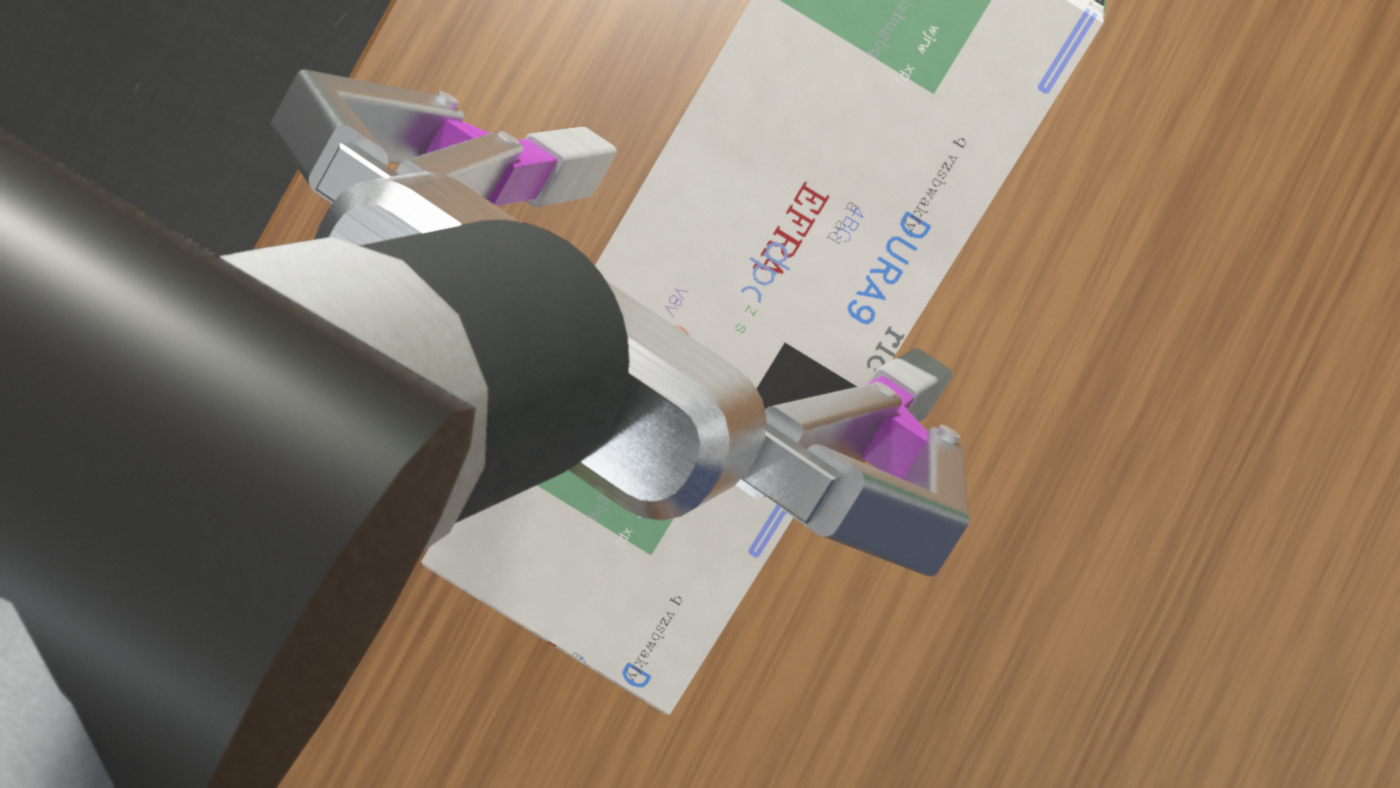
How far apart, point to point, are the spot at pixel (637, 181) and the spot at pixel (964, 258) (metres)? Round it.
0.11

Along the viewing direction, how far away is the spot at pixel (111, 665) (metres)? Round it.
0.32

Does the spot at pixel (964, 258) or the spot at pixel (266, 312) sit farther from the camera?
spot at pixel (964, 258)

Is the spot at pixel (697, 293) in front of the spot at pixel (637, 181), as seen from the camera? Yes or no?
yes

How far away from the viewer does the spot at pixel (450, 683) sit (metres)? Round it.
0.90

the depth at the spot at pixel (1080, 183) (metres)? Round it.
0.93

